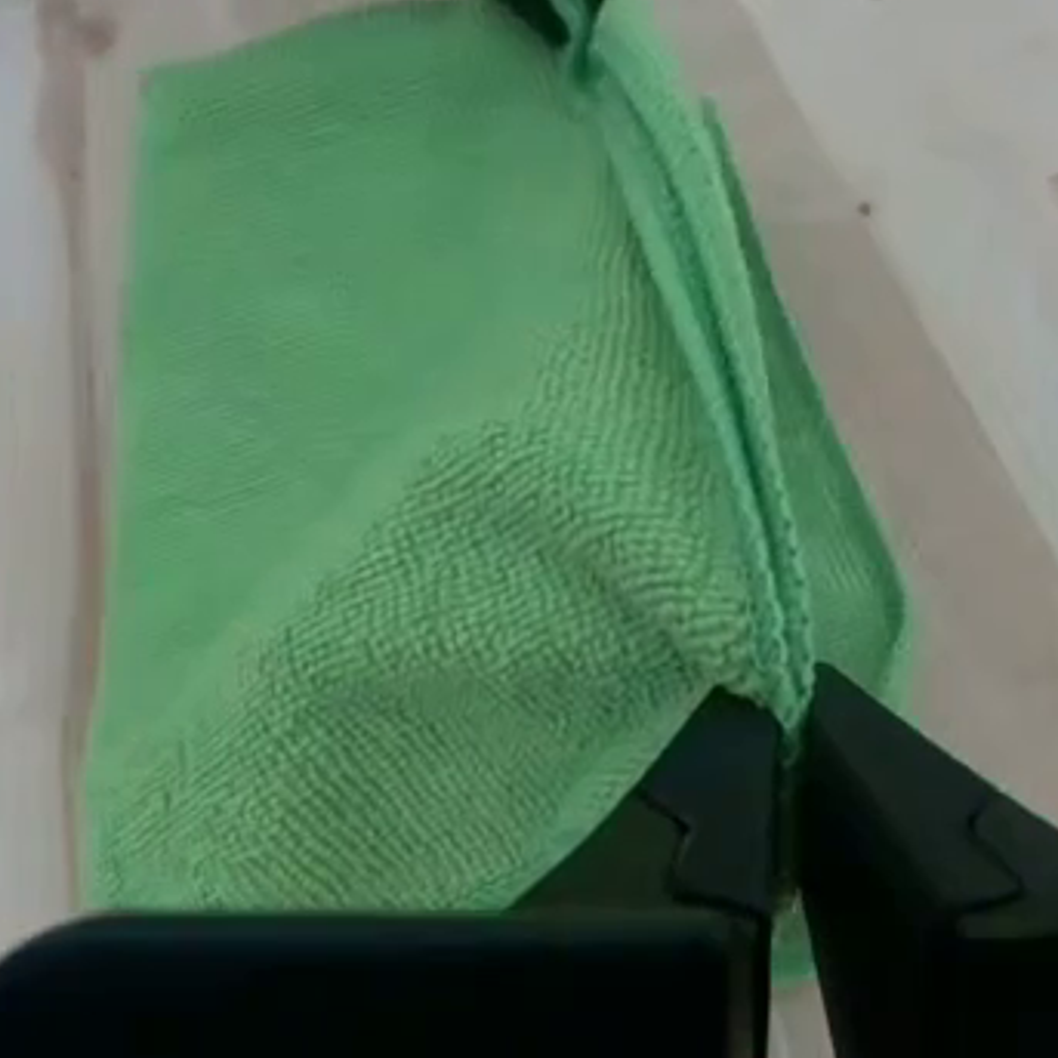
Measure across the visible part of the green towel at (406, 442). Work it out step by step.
Actual span ~ 15.9 cm
Edges: (118, 442), (837, 442)
Apparent span = 837 - 118 = 719 px
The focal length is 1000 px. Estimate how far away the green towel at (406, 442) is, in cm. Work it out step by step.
Distance from the camera = focal length * actual span / apparent span = 1000 * 15.9 / 719 = 22.1 cm
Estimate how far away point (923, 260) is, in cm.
23.4
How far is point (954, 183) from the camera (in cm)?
24.5
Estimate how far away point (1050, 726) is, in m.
0.18
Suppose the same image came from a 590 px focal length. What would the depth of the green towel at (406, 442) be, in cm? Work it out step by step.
Distance from the camera = focal length * actual span / apparent span = 590 * 15.9 / 719 = 13.0 cm
